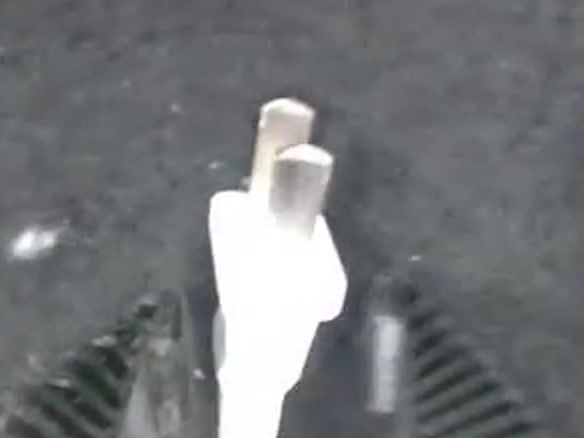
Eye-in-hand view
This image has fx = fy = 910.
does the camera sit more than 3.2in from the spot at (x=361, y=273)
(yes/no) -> Yes
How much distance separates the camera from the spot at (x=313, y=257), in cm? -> Roughly 11.0cm from the viewpoint.
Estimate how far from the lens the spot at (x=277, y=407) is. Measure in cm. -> The spot at (x=277, y=407) sits about 12.0cm away.
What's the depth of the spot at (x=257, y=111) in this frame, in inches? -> The depth is 4.5in.
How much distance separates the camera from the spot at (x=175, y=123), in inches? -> Roughly 4.5in.
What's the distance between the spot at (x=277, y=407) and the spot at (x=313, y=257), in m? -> Around 0.023m.
